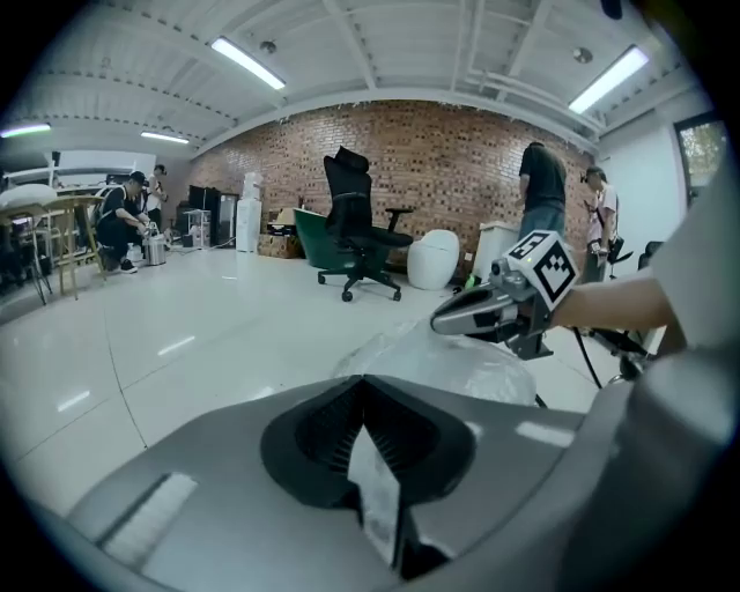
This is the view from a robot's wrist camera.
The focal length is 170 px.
**How far back from the lens is point x=412, y=317? Report lengths in meters. No need to be exact. Return JSON.**
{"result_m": 0.96}

**How long would a straight line from point x=279, y=234 to point x=236, y=290 be? Report lengths in meters. No need to be exact. Return JSON.**
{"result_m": 1.48}

**camera to point x=303, y=355 distance pls
Report lengths in meters. No need to be exact. Return JSON.**
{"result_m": 0.55}

**Distance between point x=303, y=355 and point x=397, y=252 please
Report lengths in meters. No need to be exact. Return JSON.**
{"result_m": 1.92}

